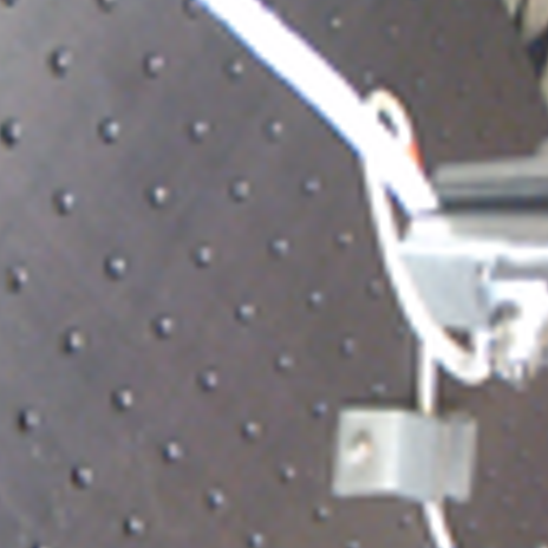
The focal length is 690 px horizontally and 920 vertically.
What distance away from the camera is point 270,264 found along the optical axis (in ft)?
0.894

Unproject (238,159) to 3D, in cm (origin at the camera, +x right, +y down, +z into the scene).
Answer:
(-1.4, -3.3, 26.2)

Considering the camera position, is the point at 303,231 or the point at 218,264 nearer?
the point at 218,264

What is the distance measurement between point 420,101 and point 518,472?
177mm

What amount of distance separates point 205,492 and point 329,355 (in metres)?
0.070

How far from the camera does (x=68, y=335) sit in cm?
22.6

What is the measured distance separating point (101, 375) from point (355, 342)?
11.7 centimetres

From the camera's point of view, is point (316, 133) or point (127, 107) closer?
point (127, 107)

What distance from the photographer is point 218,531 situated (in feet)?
0.860

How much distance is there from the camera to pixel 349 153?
0.295m

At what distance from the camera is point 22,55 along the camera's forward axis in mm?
212

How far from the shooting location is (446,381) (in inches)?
13.36

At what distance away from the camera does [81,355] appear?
0.747 feet

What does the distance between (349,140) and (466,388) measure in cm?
12.4

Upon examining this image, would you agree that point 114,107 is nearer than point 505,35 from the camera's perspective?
Yes

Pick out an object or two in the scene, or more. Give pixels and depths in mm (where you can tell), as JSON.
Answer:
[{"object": "fixture", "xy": [401, 446], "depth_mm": 312}, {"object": "cable", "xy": [238, 16]}]

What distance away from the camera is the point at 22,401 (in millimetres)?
216

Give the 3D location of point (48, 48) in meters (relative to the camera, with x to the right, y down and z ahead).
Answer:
(-0.074, -0.055, 0.216)
